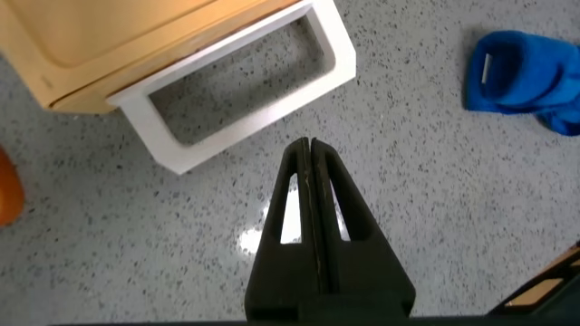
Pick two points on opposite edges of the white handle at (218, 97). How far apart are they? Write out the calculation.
Actual size ≈ 14.4 cm
Opposite edges: (140, 137), (346, 33)
Apparent size = sqrt((346 - 140)^2 + (137 - 33)^2) = 231 px
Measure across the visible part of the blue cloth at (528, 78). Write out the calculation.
Actual size ≈ 6.2 cm
Opposite edges: (521, 114), (538, 36)
Apparent size = sqrt((538 - 521)^2 + (114 - 36)^2) = 80 px
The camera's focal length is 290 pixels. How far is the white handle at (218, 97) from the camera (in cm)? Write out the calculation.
Depth = focal length * actual size / apparent size = 290 * 14.4 / 231 = 18.1 cm
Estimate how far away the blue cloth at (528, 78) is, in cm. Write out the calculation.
Depth = focal length * actual size / apparent size = 290 * 6.2 / 80 = 22.5 cm
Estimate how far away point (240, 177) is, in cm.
22.8
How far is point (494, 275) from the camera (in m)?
0.302
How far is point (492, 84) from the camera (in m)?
0.251
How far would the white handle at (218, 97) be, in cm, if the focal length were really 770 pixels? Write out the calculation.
Depth = focal length * actual size / apparent size = 770 * 14.4 / 231 = 48.0 cm
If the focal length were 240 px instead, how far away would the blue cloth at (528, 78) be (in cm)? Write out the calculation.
Depth = focal length * actual size / apparent size = 240 * 6.2 / 80 = 18.6 cm
